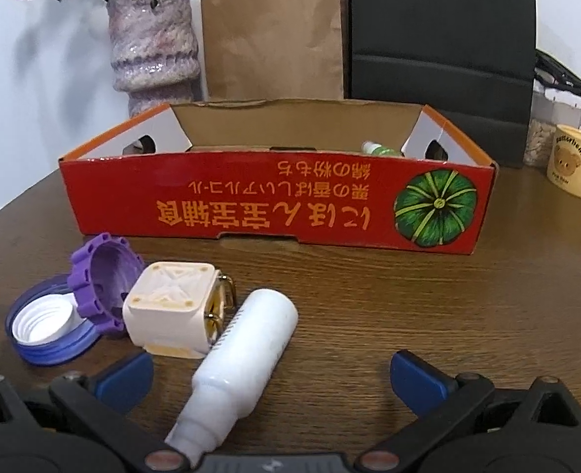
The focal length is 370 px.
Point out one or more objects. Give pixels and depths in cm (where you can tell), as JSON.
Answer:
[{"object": "smooth white plastic bottle", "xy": [245, 351], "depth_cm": 14.6}, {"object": "small green-white bottle", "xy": [379, 150]}]

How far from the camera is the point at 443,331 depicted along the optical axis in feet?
0.619

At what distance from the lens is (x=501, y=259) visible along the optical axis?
0.817 feet

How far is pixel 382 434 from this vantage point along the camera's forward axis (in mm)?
136

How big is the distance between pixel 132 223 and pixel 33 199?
0.742ft

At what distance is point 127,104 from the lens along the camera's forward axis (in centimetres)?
59.7

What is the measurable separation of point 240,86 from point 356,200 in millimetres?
347

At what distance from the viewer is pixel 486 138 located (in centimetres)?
43.9

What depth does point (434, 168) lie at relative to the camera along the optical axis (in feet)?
0.729

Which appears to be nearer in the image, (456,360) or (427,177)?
(456,360)

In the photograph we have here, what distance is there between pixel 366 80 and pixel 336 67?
0.190 feet

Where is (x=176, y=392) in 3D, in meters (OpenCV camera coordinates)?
(-0.053, 0.072, 0.155)

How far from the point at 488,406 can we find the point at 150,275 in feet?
0.538

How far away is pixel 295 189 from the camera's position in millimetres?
244

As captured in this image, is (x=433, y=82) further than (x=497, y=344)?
Yes

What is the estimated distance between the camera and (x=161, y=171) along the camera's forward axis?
0.246 metres

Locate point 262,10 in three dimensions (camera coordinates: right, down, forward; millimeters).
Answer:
(-35, -321, 447)

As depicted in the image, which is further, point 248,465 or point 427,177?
point 427,177
